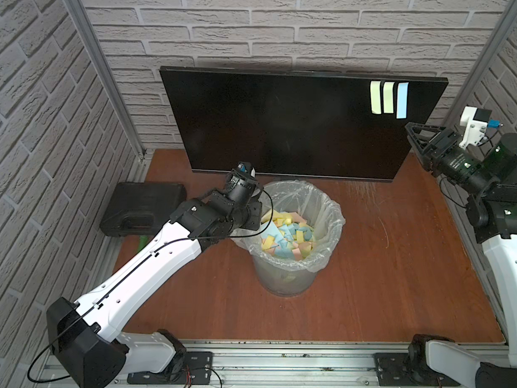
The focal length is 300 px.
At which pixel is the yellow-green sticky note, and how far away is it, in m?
(388, 88), 0.651 m
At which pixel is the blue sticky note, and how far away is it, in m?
(402, 87), 0.647 m
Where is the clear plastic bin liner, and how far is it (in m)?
(299, 230), 0.901 m
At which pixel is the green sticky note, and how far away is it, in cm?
(375, 86), 64.7 cm
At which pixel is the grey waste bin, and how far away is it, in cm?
(286, 281), 77.1 cm
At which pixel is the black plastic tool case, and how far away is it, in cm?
(130, 212), 96.0 cm
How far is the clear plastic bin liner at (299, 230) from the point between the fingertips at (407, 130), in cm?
41.2
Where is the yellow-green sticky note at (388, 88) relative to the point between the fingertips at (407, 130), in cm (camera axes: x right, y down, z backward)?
-4.0, -9.1, -0.4
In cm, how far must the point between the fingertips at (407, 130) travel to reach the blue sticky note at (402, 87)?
9.3
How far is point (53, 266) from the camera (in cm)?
77.2
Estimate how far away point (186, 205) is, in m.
0.521
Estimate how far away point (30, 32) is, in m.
0.687
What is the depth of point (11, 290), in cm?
64.9
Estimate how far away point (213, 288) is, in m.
0.883
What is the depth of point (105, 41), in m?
0.915
